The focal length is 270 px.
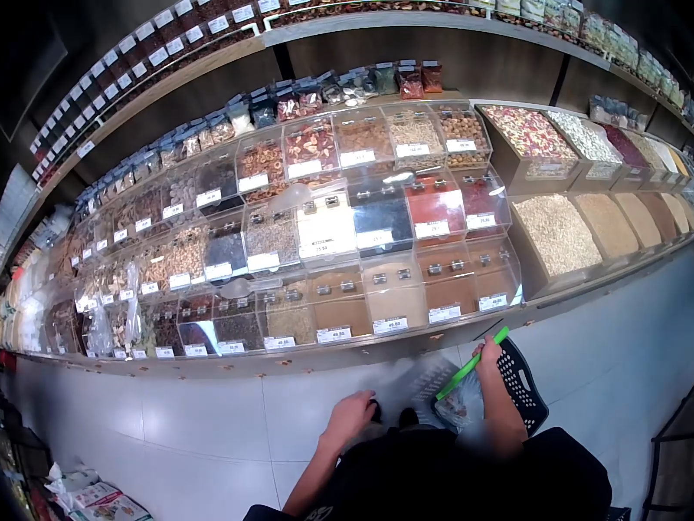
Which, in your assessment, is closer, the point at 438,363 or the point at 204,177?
the point at 204,177

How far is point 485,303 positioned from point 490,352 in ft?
0.649

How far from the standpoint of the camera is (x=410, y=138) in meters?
0.796

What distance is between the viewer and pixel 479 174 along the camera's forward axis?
836 mm

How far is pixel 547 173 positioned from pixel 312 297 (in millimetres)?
915

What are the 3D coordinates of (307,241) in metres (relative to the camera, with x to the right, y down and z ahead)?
(-0.117, -0.058, 0.788)

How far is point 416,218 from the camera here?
2.456ft

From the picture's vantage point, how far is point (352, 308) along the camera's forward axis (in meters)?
0.807

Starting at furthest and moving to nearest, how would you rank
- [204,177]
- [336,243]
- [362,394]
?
1. [204,177]
2. [336,243]
3. [362,394]

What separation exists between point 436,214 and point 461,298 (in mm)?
284

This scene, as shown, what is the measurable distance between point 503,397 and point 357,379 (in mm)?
1014

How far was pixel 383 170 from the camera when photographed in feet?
2.615

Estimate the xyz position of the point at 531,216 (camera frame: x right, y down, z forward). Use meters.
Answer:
(0.616, -0.156, 0.730)

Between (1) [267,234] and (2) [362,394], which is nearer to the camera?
(2) [362,394]

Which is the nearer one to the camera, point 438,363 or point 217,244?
point 217,244

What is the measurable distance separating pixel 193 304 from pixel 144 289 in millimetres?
225

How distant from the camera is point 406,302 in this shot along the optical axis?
77.4cm

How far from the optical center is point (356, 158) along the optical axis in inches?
30.20

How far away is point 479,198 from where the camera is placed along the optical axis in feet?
2.822

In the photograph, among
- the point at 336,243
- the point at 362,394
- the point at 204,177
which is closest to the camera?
the point at 362,394

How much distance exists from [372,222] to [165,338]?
867 millimetres

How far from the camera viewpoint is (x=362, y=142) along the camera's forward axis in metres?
0.822

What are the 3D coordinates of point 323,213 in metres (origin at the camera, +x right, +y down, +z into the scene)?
(-0.072, -0.144, 0.803)
